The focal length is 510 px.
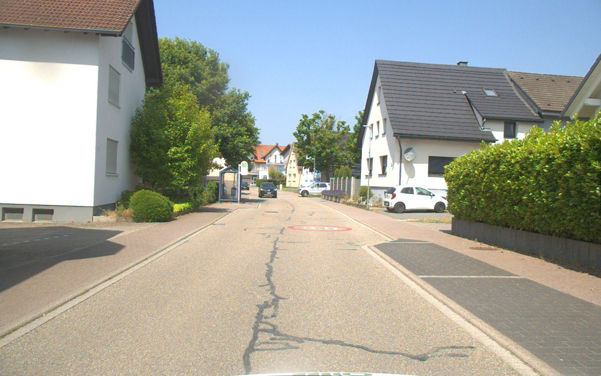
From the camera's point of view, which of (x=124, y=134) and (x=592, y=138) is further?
(x=124, y=134)

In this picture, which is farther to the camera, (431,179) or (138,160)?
(431,179)

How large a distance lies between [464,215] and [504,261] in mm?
5447

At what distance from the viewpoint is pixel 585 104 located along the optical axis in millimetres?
17643

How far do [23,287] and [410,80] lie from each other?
3077 centimetres

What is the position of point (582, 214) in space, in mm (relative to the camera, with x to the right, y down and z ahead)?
(5350, 545, 9767)

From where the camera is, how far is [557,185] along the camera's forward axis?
34.5ft

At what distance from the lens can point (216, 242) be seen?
13552 mm

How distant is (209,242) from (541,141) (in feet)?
28.0

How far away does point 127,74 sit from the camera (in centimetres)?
2258

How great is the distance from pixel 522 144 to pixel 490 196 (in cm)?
213

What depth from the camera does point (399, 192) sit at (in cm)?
2846

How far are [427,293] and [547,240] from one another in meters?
5.54

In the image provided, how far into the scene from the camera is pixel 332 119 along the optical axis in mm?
68037

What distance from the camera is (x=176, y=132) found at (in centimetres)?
2395

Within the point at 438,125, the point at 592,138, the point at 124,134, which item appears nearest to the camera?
the point at 592,138

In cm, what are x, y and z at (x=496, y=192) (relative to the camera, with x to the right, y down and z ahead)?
(499, 18, 1322)

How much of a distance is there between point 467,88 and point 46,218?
2730 cm

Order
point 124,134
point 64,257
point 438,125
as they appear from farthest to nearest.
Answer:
point 438,125 > point 124,134 > point 64,257

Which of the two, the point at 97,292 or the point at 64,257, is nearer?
the point at 97,292

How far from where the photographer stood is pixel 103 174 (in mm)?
19196

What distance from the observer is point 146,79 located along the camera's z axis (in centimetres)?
2677

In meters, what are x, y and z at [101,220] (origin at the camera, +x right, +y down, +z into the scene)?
(-7.33, 1.22, 18.14)
